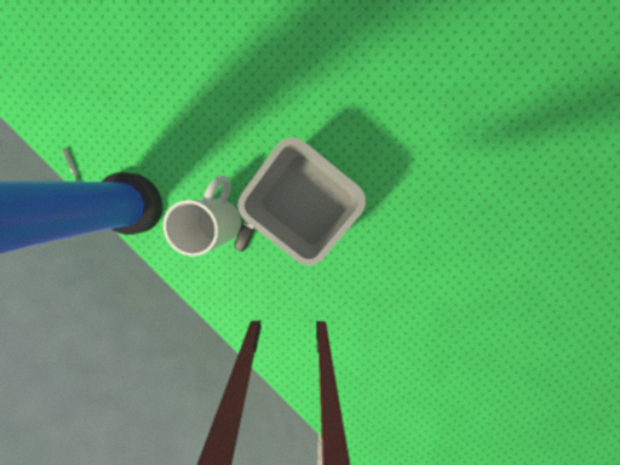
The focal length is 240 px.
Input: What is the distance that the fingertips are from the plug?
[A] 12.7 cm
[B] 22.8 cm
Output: B
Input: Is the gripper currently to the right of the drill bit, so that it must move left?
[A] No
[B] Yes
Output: B
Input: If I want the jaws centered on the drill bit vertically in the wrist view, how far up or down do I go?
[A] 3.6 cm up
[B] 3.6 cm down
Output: A
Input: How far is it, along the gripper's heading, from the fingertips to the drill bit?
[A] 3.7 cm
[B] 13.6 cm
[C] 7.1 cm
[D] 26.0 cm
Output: D
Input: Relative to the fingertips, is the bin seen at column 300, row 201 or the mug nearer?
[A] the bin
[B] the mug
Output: A
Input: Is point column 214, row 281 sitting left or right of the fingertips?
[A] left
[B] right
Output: A
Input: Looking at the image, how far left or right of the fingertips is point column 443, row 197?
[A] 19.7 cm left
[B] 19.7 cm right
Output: B
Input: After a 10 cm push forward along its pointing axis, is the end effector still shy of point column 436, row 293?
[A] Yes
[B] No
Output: A
